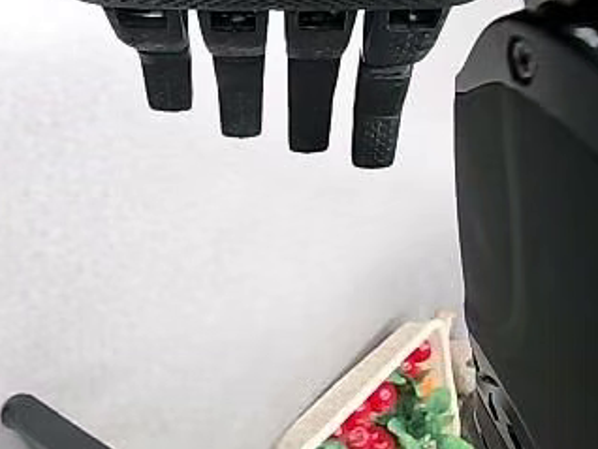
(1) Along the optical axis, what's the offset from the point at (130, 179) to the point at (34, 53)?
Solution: -10.3 cm.
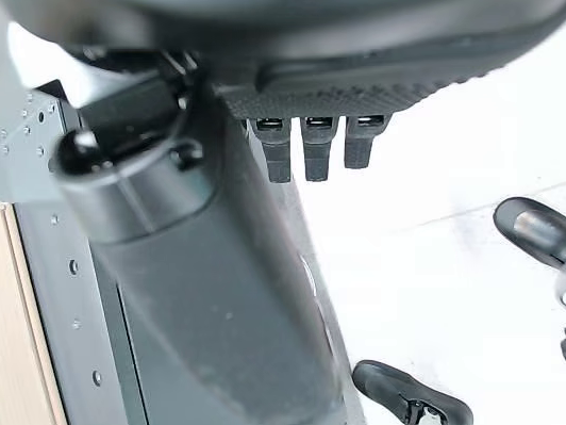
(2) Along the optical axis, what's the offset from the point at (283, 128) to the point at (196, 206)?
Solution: -6.6 cm.
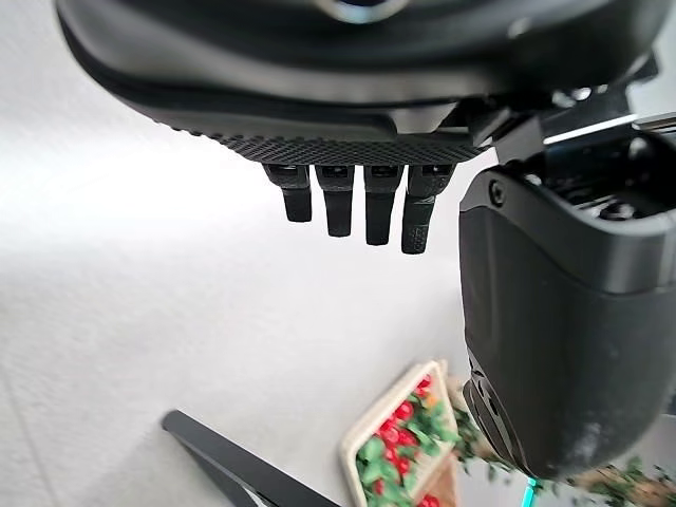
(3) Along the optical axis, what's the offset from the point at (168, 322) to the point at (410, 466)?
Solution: 41.2 cm.
